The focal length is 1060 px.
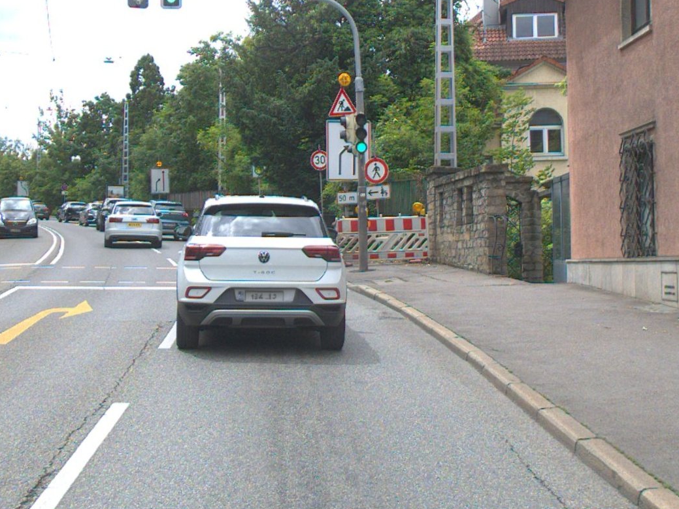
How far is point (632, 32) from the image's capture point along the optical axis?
50.8 ft

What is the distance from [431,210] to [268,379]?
1504 centimetres

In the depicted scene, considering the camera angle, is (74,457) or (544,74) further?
(544,74)

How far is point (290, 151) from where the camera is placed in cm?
3972

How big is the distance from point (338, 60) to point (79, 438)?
27.2 m

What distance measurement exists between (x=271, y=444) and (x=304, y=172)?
1108 inches

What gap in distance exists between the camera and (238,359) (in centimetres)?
1083

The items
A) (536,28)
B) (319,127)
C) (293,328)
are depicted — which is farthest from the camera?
(536,28)

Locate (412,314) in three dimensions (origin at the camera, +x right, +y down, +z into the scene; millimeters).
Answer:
(979, 767, 14245)

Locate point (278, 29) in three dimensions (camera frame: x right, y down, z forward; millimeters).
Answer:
(-2016, -7106, 34561)

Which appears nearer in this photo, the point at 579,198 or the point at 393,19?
the point at 579,198

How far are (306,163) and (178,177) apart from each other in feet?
115

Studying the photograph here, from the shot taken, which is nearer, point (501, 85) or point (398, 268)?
point (398, 268)

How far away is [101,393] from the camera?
8.75 meters

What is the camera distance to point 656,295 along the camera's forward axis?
14258 mm

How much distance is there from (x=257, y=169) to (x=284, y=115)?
371 inches

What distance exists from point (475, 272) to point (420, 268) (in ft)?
6.20

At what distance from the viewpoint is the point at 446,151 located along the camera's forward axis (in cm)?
3017

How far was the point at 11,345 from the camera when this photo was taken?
11.6 m

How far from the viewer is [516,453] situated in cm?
705

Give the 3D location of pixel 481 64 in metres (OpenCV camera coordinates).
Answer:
(4.98, -6.37, 36.94)

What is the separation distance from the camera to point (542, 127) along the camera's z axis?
39.5 m

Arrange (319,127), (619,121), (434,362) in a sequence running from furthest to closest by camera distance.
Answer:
(319,127)
(619,121)
(434,362)
